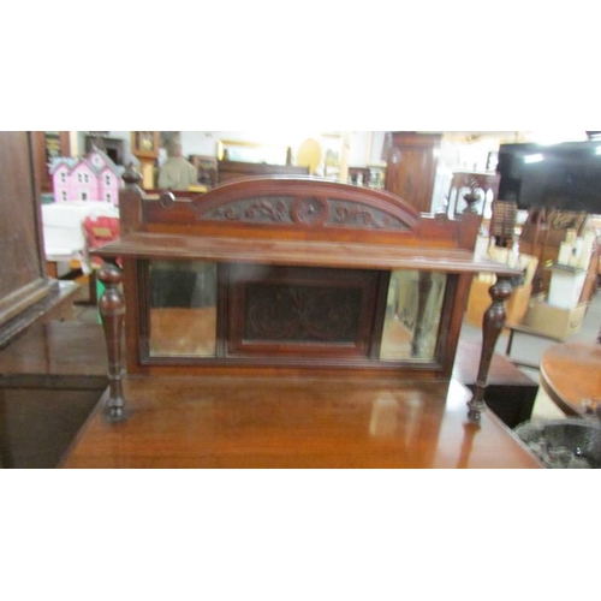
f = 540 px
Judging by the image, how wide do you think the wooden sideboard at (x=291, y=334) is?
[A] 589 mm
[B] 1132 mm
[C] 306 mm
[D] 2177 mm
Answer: [B]
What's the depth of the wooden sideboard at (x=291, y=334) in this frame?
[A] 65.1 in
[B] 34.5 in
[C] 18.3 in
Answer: [A]
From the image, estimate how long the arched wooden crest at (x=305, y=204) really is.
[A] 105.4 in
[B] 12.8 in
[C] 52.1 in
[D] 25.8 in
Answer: [D]
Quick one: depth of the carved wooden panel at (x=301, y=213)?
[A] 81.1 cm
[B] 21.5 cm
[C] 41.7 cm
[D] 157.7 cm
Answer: [D]
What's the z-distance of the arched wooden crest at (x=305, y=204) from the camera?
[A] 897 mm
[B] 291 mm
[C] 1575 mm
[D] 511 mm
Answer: [C]
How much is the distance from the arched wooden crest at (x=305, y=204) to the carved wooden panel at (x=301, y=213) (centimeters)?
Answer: 2.8 cm.
